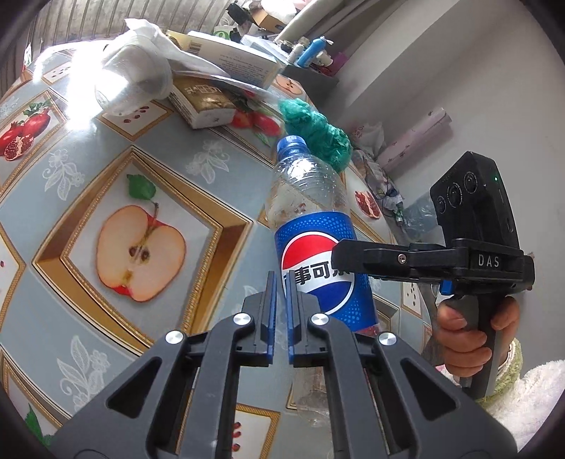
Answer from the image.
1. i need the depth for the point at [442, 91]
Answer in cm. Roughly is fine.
110
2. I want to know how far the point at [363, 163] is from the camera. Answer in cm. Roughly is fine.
136
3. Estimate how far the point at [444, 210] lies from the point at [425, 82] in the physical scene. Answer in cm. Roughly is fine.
172
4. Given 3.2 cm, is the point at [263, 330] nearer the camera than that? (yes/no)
No
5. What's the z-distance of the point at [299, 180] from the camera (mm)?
152
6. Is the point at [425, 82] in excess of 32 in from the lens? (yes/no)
Yes
